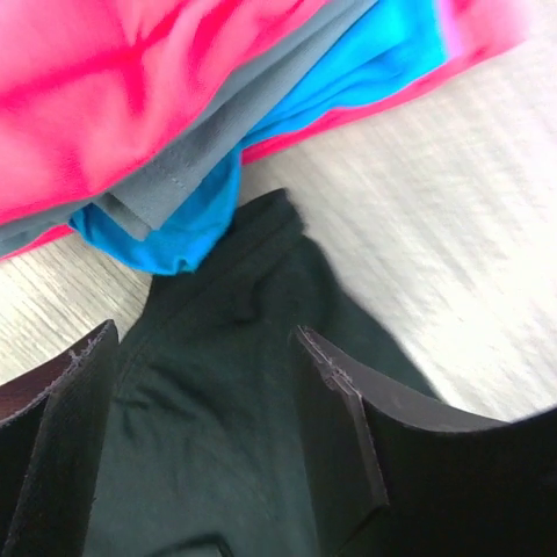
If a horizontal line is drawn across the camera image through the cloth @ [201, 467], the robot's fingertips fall above it.
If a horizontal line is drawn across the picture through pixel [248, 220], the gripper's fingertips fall below it.
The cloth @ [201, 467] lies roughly 0.089 metres from the fingertips.
